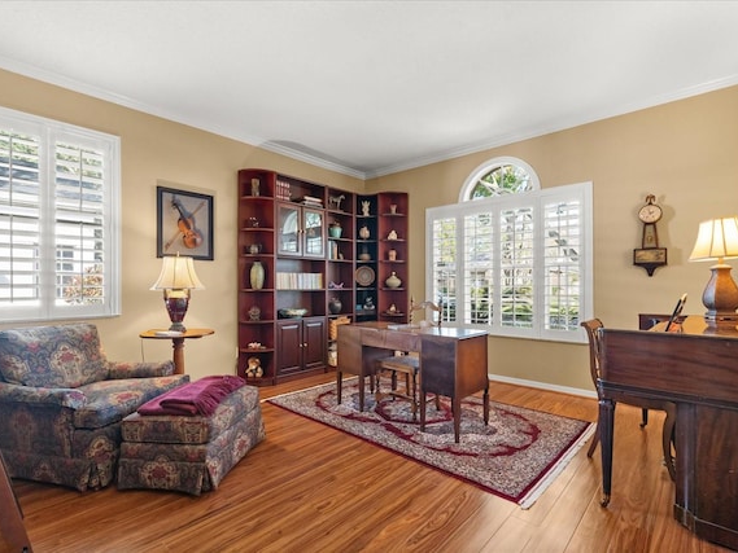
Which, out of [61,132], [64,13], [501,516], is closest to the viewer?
[501,516]

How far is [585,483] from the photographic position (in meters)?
2.29

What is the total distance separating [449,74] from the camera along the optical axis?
327 centimetres

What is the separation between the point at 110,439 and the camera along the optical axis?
2.25 metres

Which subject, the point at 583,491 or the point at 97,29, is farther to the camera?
the point at 97,29

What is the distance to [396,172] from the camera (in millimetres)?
5855

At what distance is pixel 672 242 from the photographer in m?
3.61

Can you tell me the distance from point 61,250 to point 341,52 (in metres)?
2.90

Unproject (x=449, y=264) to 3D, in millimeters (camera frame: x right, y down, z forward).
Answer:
(1095, -162, 5194)

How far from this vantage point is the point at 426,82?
3.40 m

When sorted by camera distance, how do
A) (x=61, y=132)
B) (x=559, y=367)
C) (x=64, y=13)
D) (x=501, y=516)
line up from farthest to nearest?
(x=559, y=367) > (x=61, y=132) > (x=64, y=13) > (x=501, y=516)

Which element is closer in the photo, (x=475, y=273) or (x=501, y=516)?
(x=501, y=516)

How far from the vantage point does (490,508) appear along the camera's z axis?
2048 mm

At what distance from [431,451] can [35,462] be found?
2.48 metres

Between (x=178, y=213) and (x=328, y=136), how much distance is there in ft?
6.48

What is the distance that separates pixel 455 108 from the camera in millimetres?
3916

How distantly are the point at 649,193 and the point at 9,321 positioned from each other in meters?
5.77

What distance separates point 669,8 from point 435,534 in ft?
11.4

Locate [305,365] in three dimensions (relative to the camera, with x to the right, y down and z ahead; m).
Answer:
(-0.83, 1.16, 4.91)

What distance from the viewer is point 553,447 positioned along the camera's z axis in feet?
9.06

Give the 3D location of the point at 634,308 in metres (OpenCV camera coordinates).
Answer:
(2.64, 0.32, 3.79)

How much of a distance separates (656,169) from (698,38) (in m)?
1.20

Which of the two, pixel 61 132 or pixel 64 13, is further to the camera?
pixel 61 132
